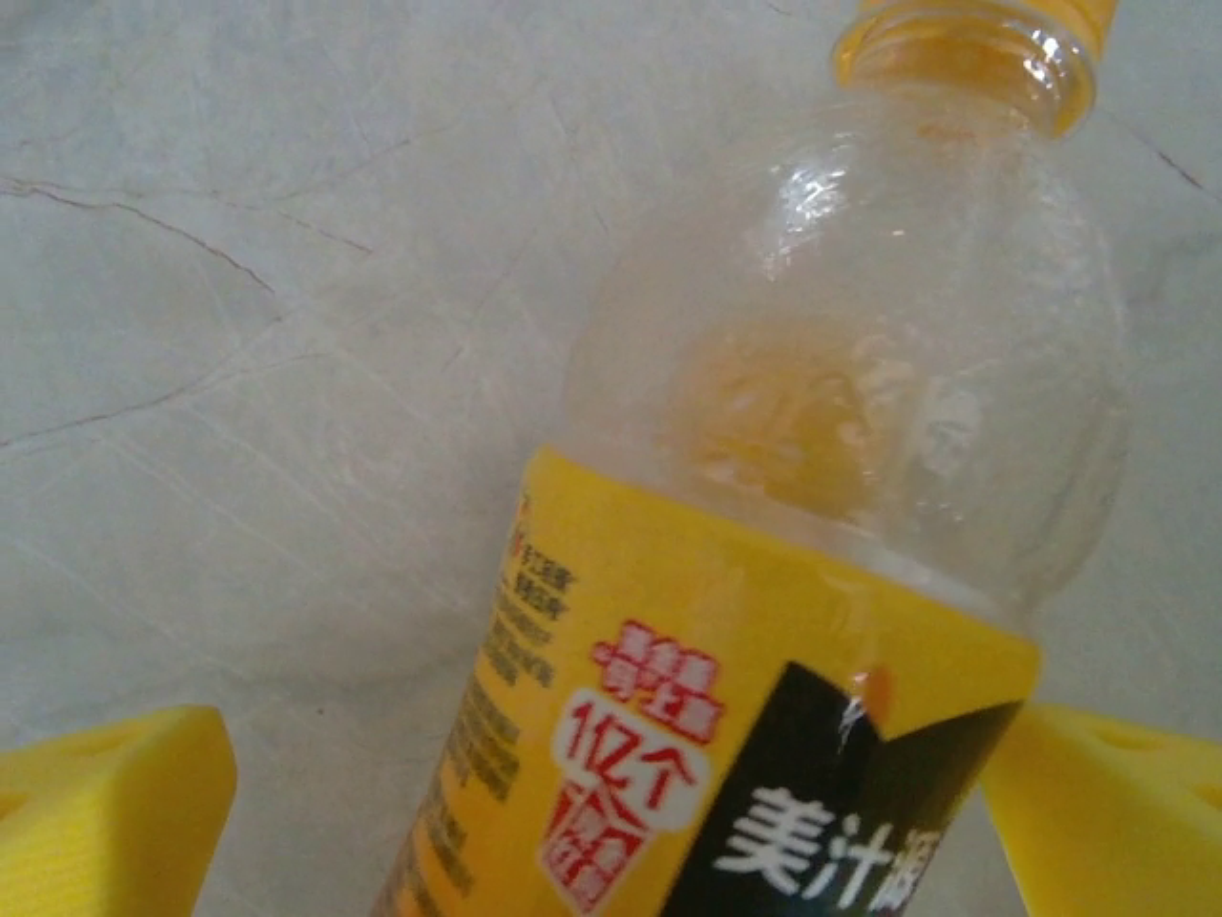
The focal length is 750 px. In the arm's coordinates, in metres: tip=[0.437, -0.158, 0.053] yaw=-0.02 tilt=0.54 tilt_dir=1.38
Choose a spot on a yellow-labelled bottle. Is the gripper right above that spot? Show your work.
Yellow-labelled bottle: at (764, 633)
Spot straight below the gripper: (606, 744)
Offset right in the image: about 0.011 m
Offset up in the image: about 0.018 m
Image right, in the arm's axes = (cos(yaw), sin(yaw)) = (cos(-0.02), sin(-0.02)) = (1.000, -0.020)
Image up, in the arm's axes = (-sin(yaw), cos(yaw)) = (0.020, 1.000)
Move = offset right * image right + offset up * image up = 0.011 * (1.000, -0.020) + 0.018 * (0.020, 1.000) = (0.011, 0.018) m
Goal = tip + move = (0.437, -0.158) + (0.011, 0.018) = (0.448, -0.140) m
Length of the move = sqrt(0.011^2 + 0.018^2) = 0.021 m
Lined up (within 0.02 m)? 0.021 >= 0.02, so no
